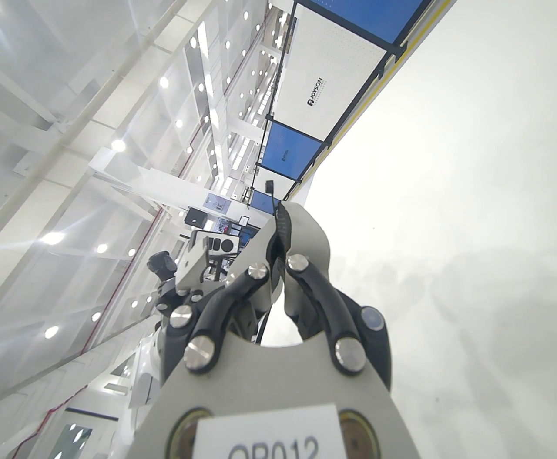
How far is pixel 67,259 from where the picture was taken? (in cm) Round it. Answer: Around 381 cm.
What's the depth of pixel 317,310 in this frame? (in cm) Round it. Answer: Around 7 cm.
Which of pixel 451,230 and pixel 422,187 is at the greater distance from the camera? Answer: Pixel 422,187.
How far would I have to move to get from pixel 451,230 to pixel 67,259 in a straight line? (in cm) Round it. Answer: Around 579 cm.
